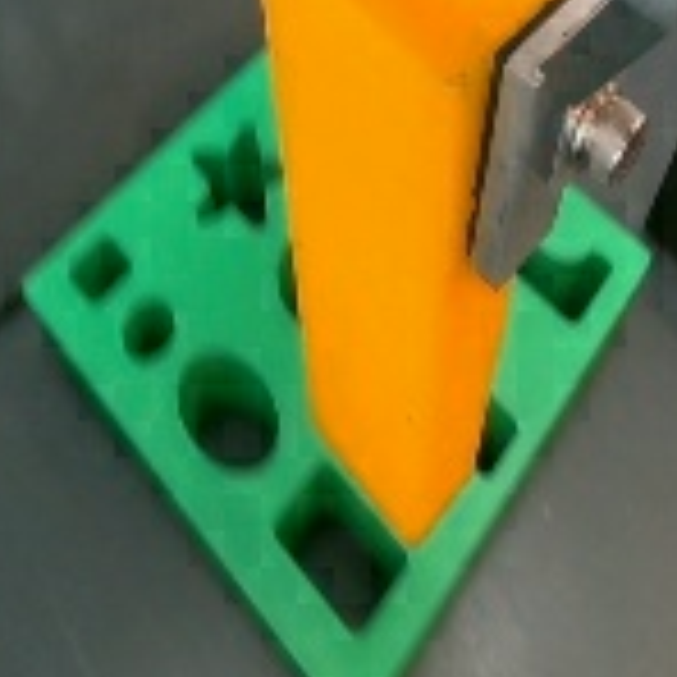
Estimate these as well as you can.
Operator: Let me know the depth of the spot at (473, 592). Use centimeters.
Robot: approx. 35.1 cm
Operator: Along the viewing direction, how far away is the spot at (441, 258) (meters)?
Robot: approx. 0.141 m
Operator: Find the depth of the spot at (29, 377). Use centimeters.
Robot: approx. 39.9 cm
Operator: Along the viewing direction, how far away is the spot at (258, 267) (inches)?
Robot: approx. 14.4 in
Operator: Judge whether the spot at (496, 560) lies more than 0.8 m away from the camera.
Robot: no
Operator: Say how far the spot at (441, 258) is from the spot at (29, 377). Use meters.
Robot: approx. 0.322 m
